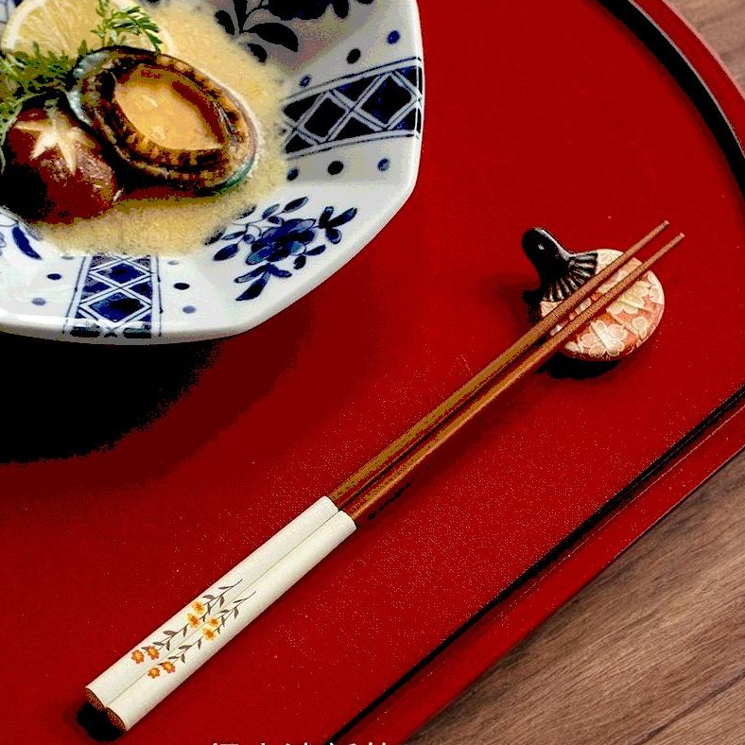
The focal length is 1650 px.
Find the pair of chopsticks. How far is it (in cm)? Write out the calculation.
Pixel: (340, 511)
Edge pixels: (109, 709), (681, 236)
Size in pixels = √((681 − 109)² + (709 − 236)²) = 742 px
Real size ≈ 19.1 cm
Distance = focal length × real size ÷ size in pixels = 1650 × 19.1 ÷ 742 = 42.5 cm
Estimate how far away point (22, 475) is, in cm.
43.3
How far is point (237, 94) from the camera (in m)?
0.491
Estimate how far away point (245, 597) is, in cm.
41.6
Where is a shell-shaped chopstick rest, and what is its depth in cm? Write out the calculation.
Pixel: (615, 318)
Edge pixels: (523, 238), (646, 338)
Size in pixels = √((646 − 523)² + (338 − 238)²) = 159 px
Real size ≈ 4.5 cm
Distance = focal length × real size ÷ size in pixels = 1650 × 4.5 ÷ 159 = 46.7 cm
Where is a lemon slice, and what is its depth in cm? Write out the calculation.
Pixel: (67, 20)
Edge pixels: (8, 22), (162, 27)
Size in pixels = √((162 − 8)² + (27 − 22)²) = 154 px
Real size ≈ 4.5 cm
Distance = focal length × real size ÷ size in pixels = 1650 × 4.5 ÷ 154 = 48.2 cm
